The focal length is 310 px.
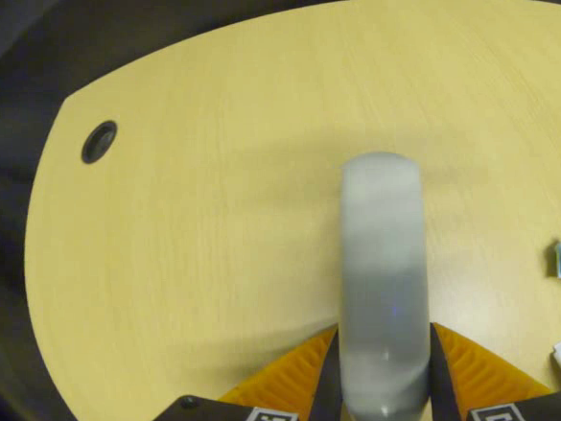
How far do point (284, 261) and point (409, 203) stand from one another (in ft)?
0.355

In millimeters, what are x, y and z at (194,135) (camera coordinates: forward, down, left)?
(279, -77, 86)

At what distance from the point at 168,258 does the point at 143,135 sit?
6.10 inches

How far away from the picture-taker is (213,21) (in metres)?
0.324

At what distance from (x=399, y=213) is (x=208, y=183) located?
6.72 inches

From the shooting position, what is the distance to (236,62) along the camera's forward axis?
1.000ft

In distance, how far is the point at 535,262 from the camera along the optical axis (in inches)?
6.02

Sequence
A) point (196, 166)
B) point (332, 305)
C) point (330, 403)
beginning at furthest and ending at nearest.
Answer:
point (196, 166)
point (332, 305)
point (330, 403)

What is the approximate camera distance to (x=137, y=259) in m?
0.252

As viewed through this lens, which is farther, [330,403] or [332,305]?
[332,305]

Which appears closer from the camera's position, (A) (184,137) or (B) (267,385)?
(B) (267,385)

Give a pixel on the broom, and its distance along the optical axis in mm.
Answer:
(383, 260), 125 mm

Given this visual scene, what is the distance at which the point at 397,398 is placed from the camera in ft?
0.324

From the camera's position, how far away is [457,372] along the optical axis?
8.7cm

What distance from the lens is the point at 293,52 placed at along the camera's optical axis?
0.943 ft

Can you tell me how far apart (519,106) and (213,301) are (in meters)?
0.316

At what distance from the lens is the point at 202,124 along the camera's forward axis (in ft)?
0.922

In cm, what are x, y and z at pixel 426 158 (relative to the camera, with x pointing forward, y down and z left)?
(20.7, -4.4, -10.7)
